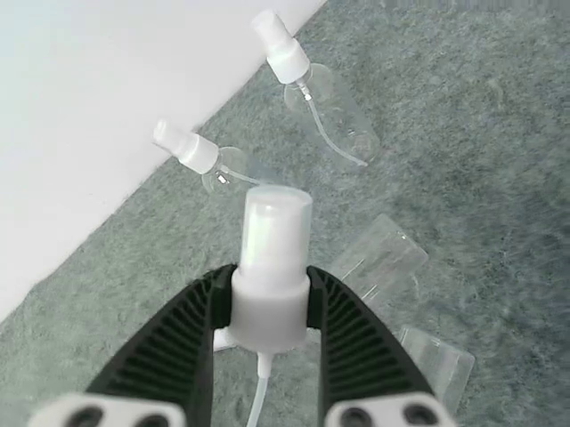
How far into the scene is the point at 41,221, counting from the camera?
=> 44.3 cm.
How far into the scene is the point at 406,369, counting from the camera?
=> 8.7 cm.
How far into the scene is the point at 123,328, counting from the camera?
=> 43.8 cm.
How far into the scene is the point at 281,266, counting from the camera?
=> 11.8 cm.
